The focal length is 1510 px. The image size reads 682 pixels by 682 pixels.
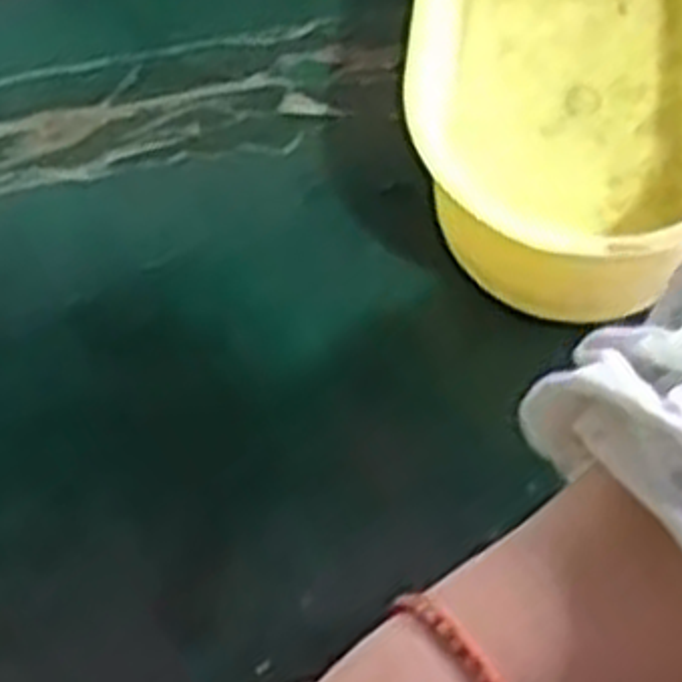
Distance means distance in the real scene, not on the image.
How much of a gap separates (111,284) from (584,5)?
24.7 cm

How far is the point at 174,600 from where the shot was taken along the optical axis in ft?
1.91

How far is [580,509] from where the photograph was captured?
32.8cm

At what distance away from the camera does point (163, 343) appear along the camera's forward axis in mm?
639

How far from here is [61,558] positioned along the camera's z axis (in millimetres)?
591

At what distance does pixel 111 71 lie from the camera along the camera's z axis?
27.60 inches

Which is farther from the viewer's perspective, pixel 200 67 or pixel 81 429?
pixel 200 67

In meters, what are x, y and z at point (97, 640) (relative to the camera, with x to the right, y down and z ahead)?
(-0.088, 0.109, 0.583)

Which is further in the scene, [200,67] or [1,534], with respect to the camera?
[200,67]

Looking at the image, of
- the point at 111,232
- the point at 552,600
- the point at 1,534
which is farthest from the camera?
the point at 111,232

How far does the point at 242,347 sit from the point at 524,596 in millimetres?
329

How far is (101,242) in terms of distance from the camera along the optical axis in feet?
2.17

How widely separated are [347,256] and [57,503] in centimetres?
15.5

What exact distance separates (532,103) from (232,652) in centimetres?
26.8

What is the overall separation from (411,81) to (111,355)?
17.0 centimetres

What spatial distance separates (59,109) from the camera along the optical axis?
2.266ft

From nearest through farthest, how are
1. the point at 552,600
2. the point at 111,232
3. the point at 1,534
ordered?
the point at 552,600 → the point at 1,534 → the point at 111,232

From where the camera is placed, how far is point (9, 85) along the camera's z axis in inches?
27.63

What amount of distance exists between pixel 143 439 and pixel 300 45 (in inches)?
8.15

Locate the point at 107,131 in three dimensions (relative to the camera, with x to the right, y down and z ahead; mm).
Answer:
(-104, -94, 686)

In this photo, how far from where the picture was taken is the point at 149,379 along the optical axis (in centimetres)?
63.1

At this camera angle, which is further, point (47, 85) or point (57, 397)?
point (47, 85)

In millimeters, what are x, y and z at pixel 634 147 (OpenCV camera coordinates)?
(128, -84, 647)
